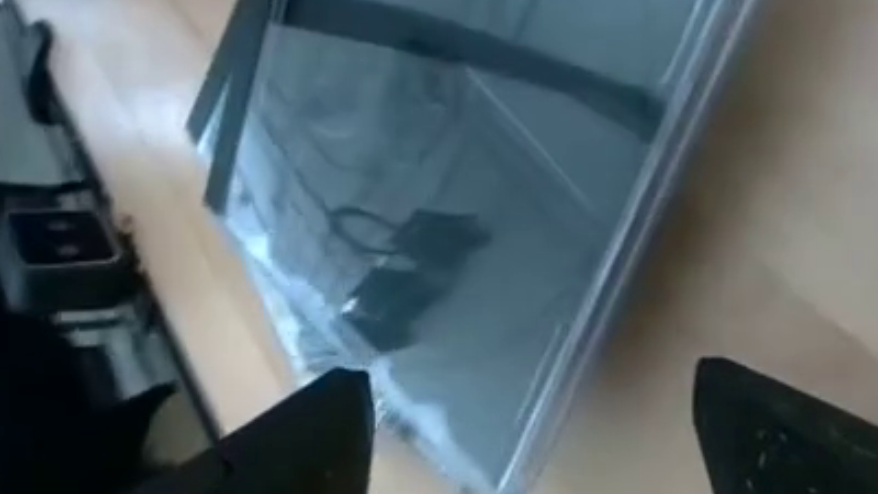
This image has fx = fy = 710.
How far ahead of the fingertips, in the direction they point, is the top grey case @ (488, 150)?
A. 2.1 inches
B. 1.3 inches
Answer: A.
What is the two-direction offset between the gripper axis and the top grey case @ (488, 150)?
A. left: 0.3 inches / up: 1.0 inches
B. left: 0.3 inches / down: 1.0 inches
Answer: A.
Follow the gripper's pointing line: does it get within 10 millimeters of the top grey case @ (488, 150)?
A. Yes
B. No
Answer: B.
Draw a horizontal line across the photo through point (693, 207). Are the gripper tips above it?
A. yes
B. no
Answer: B.
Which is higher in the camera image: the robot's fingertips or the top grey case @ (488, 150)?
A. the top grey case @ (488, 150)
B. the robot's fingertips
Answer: A.
